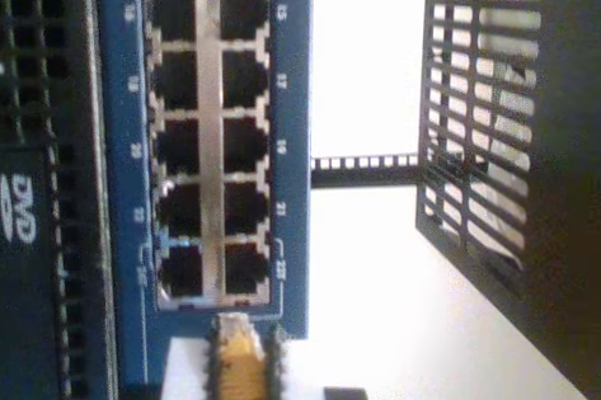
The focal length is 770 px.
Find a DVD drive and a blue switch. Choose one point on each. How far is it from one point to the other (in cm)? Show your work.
DVD drive: pixel (14, 217), depth ~ 15.4 cm
Blue switch: pixel (295, 79), depth ~ 16.4 cm
Difference in the image plane ~ 6.3 cm
Depth difference = 16.4 - 15.4 = 1.0 cm
Total distance = sqrt(difference in the image plane**2 + depth difference**2) = sqrt(6.3**2 + 1.0**2) = 6.4 cm
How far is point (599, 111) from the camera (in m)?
0.338
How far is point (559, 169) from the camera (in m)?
0.374
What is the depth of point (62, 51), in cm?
14.8
